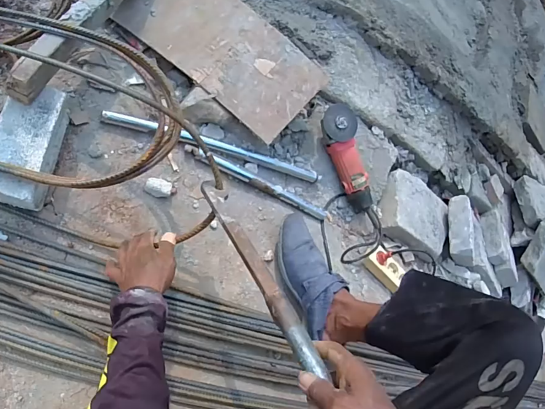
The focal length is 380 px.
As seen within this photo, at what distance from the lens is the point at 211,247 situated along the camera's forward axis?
71.3 centimetres

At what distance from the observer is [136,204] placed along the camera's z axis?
662 mm

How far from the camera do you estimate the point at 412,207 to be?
1026mm

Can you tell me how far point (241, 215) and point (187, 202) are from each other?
0.118m

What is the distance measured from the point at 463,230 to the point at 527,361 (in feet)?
2.517

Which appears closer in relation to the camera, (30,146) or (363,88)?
(30,146)

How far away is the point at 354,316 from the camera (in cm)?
66.7

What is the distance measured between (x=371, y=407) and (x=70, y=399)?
51.2 cm

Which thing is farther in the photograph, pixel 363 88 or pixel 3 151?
pixel 363 88

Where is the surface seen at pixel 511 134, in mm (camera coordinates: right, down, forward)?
(930, -304, 1231)

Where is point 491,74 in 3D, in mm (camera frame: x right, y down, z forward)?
(822, -506, 1177)

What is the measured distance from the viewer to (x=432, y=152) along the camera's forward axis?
1.099 meters

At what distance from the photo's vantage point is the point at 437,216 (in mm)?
1119

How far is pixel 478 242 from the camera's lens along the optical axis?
3.909 ft

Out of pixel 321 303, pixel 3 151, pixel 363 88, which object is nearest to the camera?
pixel 3 151

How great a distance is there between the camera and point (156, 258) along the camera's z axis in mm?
490

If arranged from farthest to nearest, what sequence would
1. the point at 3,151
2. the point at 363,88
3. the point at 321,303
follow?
the point at 363,88 > the point at 321,303 > the point at 3,151

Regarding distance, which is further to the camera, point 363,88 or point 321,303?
point 363,88

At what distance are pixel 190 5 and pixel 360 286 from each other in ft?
2.463

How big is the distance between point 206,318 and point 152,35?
1.908 ft

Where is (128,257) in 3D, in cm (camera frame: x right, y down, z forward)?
(-20.5, 7.4, 51.0)

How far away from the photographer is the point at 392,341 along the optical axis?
552 millimetres

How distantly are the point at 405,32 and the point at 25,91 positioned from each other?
960 millimetres
